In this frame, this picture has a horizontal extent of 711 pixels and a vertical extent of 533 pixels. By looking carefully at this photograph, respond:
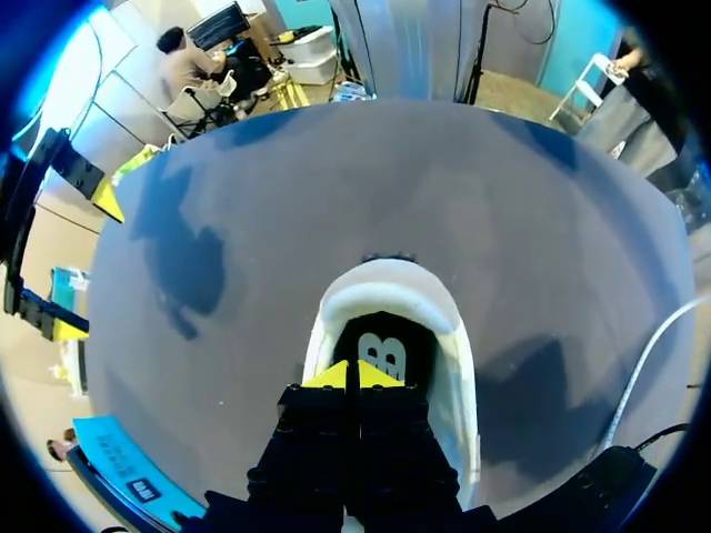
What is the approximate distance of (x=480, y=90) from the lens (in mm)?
1136

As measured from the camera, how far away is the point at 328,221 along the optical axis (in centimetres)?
21.9

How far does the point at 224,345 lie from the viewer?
0.694 ft

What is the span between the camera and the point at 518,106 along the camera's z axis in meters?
1.056

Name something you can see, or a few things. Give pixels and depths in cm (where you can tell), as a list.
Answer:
- dark table (522,222): 18.1 cm
- dark insole (380,337)
- white shoe (458,372): 8.9 cm

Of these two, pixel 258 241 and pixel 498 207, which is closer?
pixel 498 207

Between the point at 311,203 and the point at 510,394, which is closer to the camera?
the point at 510,394

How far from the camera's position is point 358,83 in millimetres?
766

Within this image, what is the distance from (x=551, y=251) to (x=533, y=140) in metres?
0.155

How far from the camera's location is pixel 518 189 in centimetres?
18.9

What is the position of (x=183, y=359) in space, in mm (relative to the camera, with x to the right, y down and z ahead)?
(-209, 107, 220)

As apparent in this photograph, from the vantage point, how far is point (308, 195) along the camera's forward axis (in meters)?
0.232

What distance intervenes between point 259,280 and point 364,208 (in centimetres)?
12.4

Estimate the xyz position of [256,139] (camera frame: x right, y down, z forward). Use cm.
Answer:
(-14.0, -19.1, 27.7)

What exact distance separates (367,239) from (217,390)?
22.6 cm

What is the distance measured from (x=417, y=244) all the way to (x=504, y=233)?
3.42 inches

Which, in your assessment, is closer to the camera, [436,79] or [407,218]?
[407,218]

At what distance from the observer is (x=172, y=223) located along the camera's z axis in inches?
10.94
